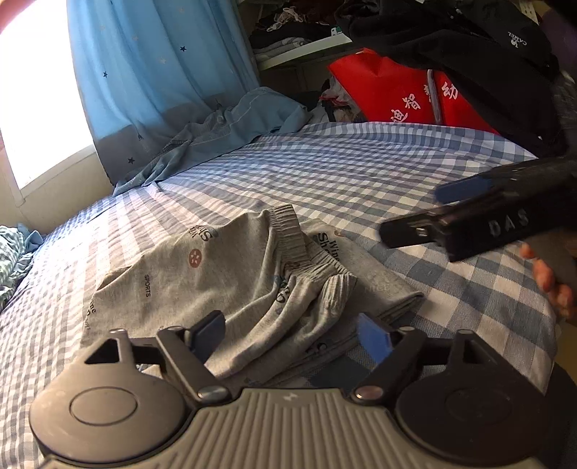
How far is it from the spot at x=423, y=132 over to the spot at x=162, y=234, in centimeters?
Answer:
61.6
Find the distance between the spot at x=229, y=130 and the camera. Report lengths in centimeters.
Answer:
113.8
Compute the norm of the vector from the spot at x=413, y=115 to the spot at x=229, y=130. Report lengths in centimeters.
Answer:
84.6
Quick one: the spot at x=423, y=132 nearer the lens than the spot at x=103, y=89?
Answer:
yes
